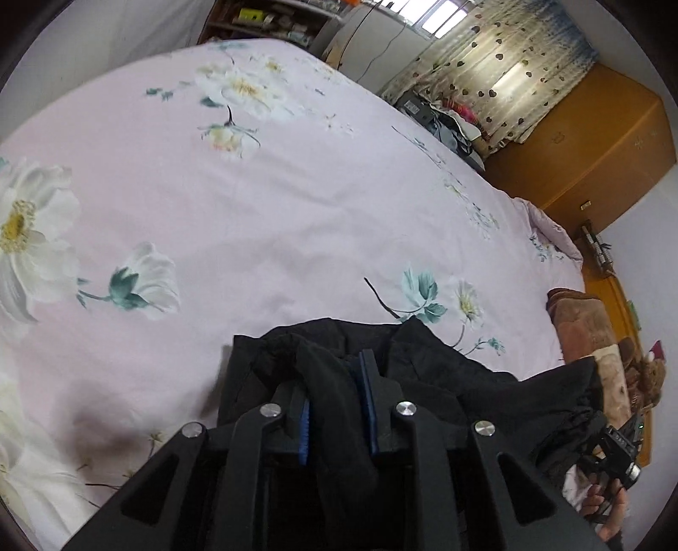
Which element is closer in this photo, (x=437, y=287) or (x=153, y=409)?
(x=153, y=409)

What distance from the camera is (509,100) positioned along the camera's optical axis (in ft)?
3.69

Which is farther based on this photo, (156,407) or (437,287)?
(437,287)

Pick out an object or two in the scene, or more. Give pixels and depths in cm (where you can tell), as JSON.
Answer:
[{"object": "black padded jacket", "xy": [487, 390]}, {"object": "pink flowered bed cover", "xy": [254, 204], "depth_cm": 25.3}, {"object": "wooden wardrobe", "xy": [602, 140]}, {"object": "brown bear-print pillow", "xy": [593, 339]}]

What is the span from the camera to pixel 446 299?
15.04 inches

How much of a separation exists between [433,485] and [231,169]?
1.003 ft

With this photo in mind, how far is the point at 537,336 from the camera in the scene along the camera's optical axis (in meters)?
0.55

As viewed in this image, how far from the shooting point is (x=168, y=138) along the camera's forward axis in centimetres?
20.7

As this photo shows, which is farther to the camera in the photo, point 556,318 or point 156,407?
point 556,318

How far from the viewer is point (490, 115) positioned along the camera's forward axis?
1292 mm

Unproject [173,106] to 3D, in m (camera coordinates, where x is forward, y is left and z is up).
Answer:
(0.220, 0.205, 0.235)

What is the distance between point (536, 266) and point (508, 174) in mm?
938

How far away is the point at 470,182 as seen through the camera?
2.709 feet

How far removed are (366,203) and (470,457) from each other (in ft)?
1.18

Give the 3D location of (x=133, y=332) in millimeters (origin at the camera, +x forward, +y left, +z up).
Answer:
(142, 142, -29)

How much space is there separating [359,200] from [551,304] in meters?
0.89

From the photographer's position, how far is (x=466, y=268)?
0.46 meters

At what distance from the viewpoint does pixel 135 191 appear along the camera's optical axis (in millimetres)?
170
